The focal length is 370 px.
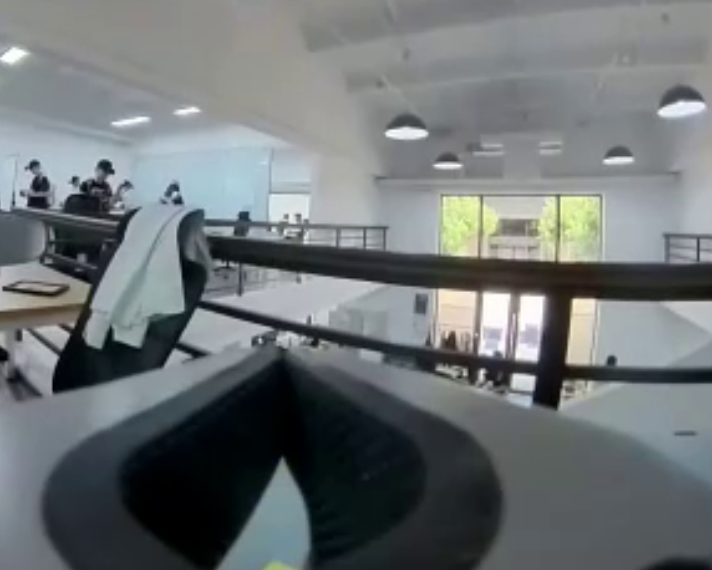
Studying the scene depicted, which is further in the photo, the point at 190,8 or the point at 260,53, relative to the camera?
the point at 260,53

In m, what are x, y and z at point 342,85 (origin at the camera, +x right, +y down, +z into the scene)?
(-0.155, -3.109, 5.363)

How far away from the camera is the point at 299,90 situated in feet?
14.536

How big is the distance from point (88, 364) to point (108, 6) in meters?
2.797

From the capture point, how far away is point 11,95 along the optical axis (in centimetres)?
337.2

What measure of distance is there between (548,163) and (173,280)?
635.7 cm

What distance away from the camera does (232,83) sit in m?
3.372

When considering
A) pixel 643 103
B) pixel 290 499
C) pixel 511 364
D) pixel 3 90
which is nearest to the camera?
pixel 290 499

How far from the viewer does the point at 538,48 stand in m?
4.202

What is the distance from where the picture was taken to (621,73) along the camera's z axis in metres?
4.296

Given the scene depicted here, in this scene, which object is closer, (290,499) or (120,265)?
(290,499)

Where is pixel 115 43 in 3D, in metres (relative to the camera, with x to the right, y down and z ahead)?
(-1.876, -1.793, 2.131)

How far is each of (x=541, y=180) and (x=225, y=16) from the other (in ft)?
17.403

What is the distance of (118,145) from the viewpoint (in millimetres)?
4668

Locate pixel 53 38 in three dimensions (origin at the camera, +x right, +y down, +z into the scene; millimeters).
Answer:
(-2098, -1580, 1694)

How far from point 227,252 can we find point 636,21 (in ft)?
17.370

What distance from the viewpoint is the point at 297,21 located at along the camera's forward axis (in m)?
3.927

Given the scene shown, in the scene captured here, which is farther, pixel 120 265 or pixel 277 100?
pixel 277 100

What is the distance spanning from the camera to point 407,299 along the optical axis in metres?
7.438

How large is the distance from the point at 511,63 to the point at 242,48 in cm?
369.9

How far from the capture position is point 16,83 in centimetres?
333.4

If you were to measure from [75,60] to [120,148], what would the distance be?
320.8 centimetres

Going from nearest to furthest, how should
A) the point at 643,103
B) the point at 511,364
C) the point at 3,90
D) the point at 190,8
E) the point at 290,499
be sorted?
the point at 290,499 < the point at 511,364 < the point at 190,8 < the point at 3,90 < the point at 643,103
